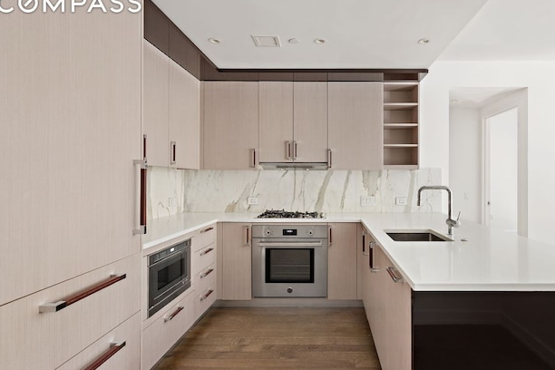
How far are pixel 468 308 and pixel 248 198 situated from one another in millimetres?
2911

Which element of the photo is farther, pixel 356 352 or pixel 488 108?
pixel 488 108

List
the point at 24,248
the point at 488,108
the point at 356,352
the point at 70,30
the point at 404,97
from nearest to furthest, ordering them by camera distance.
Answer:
the point at 24,248 → the point at 70,30 → the point at 356,352 → the point at 404,97 → the point at 488,108

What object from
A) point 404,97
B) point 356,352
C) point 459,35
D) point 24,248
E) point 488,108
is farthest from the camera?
point 488,108

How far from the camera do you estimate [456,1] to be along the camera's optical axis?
213 centimetres

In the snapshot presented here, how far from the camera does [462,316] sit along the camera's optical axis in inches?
51.3

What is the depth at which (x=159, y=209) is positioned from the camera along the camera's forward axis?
3.37 metres

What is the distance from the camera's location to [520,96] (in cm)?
398

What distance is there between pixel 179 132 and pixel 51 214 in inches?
83.4

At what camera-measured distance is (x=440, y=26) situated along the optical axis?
2.49m

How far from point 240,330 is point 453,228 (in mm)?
1912

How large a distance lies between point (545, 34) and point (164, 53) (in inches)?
140

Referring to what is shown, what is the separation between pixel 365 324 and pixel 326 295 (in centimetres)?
50

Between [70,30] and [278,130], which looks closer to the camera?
[70,30]

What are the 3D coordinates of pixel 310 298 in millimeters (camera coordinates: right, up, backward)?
(334, -1145, -3377)

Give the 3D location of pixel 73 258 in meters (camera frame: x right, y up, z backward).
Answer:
(-0.74, -0.27, -1.24)

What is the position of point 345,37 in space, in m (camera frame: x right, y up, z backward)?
(0.55, 1.19, -2.70)

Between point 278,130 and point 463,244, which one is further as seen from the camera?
point 278,130

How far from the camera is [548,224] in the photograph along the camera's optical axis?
3.85m

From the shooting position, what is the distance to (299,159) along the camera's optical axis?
12.0ft

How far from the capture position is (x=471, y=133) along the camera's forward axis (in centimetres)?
535

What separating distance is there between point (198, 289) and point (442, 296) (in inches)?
82.9

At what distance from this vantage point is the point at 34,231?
3.49 ft
